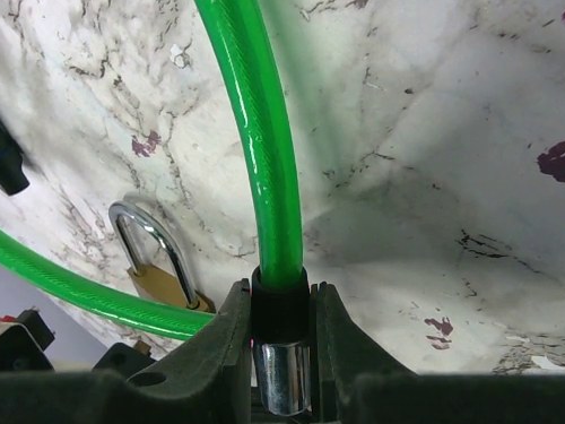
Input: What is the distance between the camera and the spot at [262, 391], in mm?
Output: 102 mm
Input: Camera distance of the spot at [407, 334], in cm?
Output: 16.6 cm
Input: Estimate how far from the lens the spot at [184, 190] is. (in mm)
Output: 188 mm
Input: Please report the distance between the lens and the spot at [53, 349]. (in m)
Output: 0.648 m
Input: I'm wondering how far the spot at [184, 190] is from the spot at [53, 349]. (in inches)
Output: 22.9 in
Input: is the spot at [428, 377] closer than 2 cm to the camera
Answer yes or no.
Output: No
